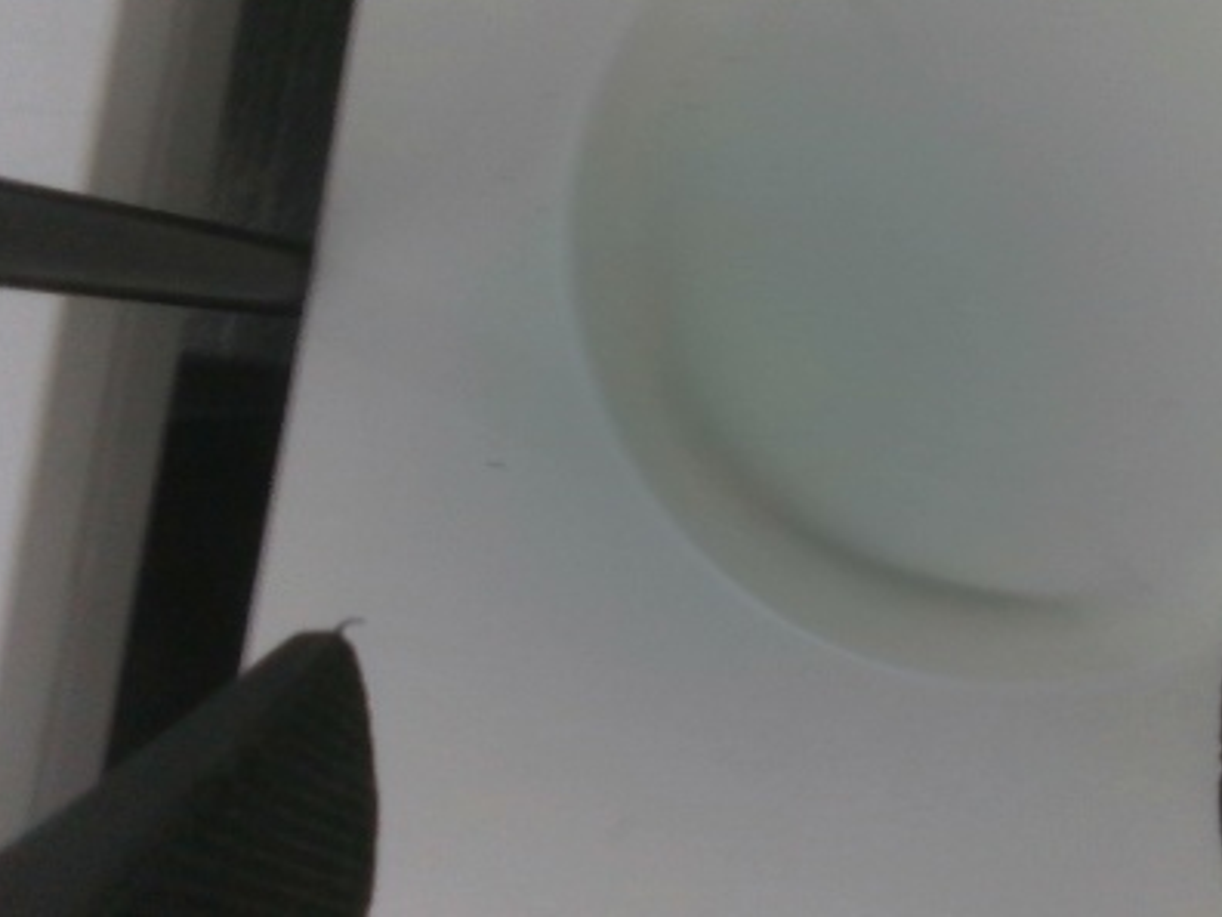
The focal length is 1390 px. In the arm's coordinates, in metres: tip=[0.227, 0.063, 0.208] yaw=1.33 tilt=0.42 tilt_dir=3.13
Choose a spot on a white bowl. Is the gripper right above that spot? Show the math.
White bowl: at (1013, 239)
Where the gripper would land: (874, 519)
Error right in the picture ≈ 0.033 m
Error up in the picture ≈ 0.059 m
Picture right, in the arm's axes = (cos(yaw), sin(yaw)) = (cos(1.33), sin(1.33)) = (0.238, 0.971)
Picture up, in the arm's axes = (-sin(yaw), cos(yaw)) = (-0.971, 0.238)
Move = error right · picture right + error up · picture up = 0.033 · (0.238, 0.971) + 0.059 · (-0.971, 0.238) = (-0.049, 0.046) m
Goal = tip + move = (0.227, 0.063) + (-0.049, 0.046) = (0.178, 0.109) m
Length of the move = √((-0.049)² + 0.046²) = 0.067 m
Lined up (within 0.02 m)? 0.067 ≥ 0.02, so no
